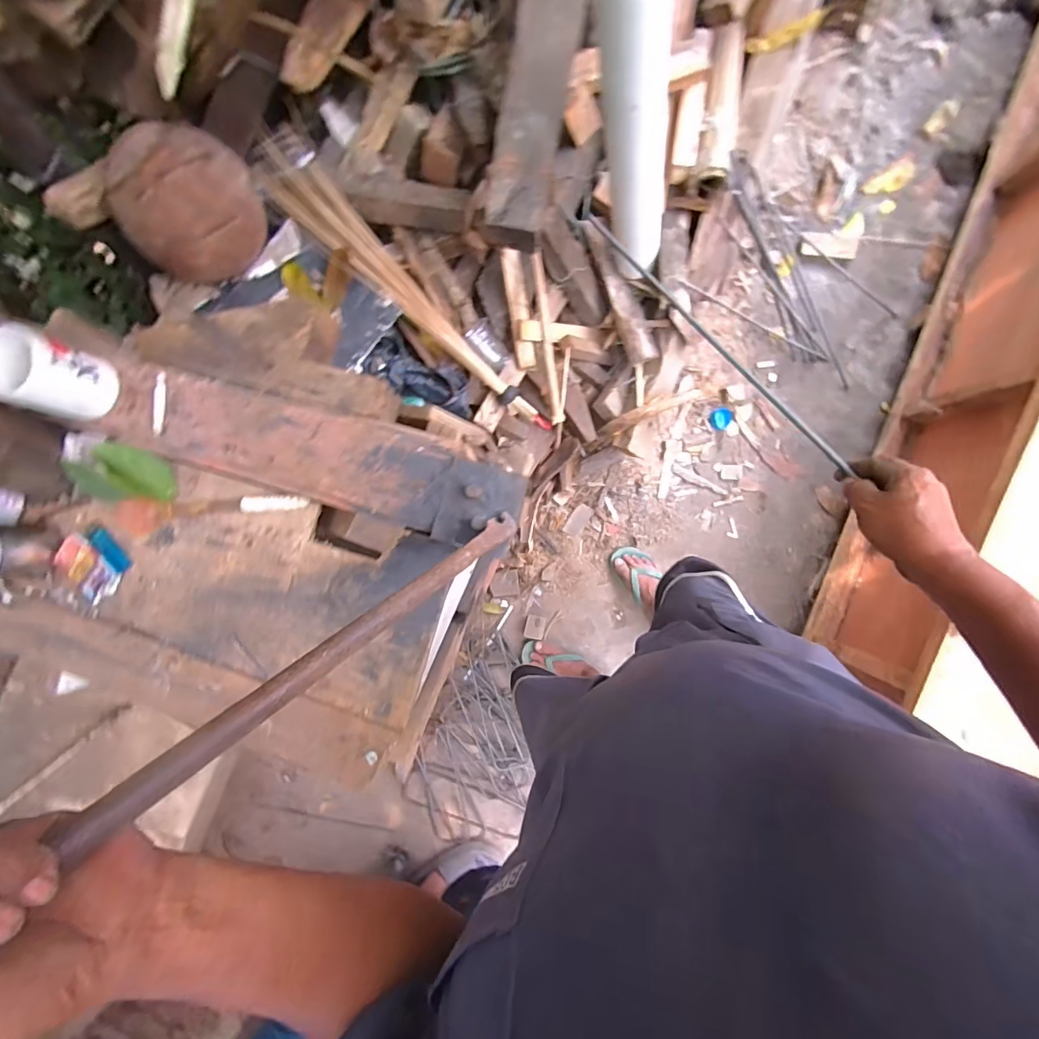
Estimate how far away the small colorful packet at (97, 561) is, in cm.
66.6
